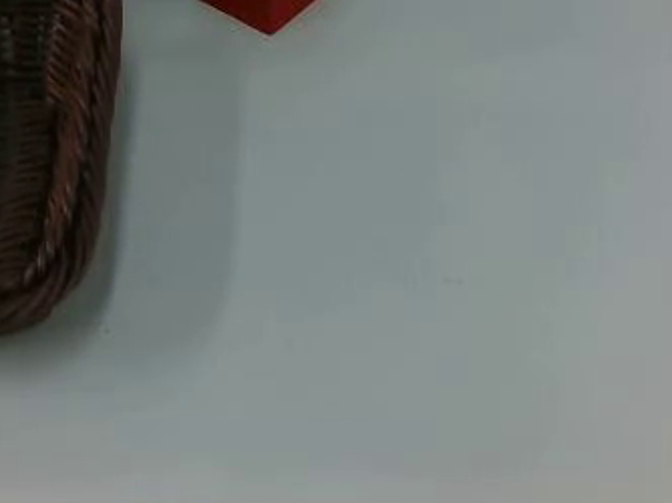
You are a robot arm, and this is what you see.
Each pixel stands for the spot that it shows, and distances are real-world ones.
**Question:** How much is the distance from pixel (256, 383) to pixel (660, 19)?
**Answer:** 28.5 centimeters

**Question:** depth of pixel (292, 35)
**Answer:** 59.4 centimeters

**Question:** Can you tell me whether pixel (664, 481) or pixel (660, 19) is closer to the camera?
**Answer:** Pixel (664, 481)

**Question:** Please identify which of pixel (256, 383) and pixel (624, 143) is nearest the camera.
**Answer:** Pixel (256, 383)

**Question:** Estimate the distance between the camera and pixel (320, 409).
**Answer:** 45.5 centimeters

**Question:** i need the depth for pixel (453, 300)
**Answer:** 49.1 centimeters

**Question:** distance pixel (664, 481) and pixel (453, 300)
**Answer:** 10.4 centimeters

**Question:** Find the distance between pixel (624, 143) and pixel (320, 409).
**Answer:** 19.3 centimeters

